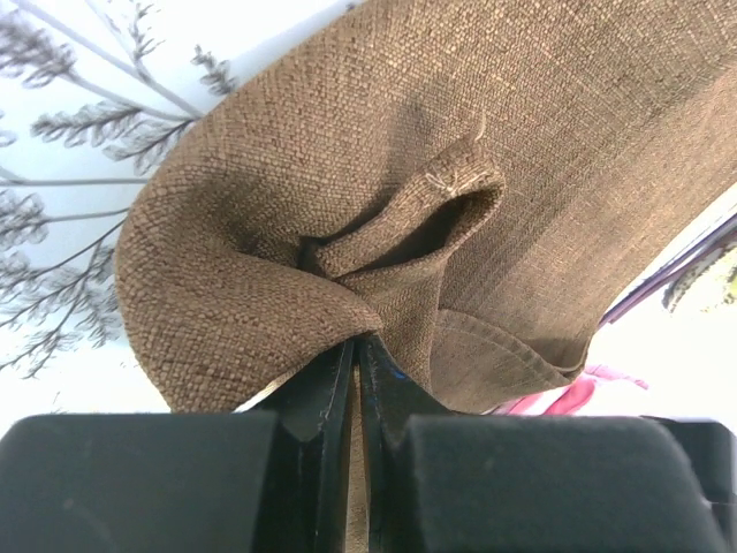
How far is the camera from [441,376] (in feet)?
0.703

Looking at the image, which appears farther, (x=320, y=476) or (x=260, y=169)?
(x=260, y=169)

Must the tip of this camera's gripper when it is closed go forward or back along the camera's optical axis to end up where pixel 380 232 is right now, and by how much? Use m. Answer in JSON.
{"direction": "back", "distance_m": 0.029}

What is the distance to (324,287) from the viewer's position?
0.118 meters

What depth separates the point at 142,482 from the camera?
0.031 meters

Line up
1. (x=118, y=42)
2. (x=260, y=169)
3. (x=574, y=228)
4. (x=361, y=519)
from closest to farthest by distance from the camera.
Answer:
1. (x=118, y=42)
2. (x=260, y=169)
3. (x=361, y=519)
4. (x=574, y=228)

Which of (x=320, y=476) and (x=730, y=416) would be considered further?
(x=730, y=416)

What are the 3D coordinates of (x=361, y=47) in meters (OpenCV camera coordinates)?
(0.000, -0.049, 0.095)

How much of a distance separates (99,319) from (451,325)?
13.0cm

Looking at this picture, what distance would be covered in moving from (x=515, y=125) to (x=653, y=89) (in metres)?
0.062

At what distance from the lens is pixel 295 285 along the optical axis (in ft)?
0.370

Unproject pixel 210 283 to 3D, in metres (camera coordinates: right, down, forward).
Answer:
(-0.034, 0.001, 0.103)

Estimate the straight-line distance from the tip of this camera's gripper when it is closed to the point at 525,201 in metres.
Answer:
0.078

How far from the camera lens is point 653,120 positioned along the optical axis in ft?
0.553

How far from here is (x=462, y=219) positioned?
0.138 m

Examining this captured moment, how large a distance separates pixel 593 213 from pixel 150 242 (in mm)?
173

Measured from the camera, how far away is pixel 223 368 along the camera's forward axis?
9.9cm

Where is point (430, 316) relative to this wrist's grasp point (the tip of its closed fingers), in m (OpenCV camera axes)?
(0.026, -0.005, 0.010)

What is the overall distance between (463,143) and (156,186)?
0.081 metres

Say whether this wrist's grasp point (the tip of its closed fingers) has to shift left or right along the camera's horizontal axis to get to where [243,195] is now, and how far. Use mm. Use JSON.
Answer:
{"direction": "left", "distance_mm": 24}

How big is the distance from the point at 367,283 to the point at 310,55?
0.204 feet

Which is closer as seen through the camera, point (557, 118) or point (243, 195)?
point (243, 195)

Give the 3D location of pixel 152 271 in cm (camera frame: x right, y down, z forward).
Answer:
(-4.5, -0.2, 9.8)

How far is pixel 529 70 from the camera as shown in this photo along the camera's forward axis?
124 millimetres

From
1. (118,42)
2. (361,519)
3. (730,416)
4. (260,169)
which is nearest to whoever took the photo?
(118,42)

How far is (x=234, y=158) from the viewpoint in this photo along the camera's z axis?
0.094 meters

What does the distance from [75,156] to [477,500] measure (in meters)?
0.089
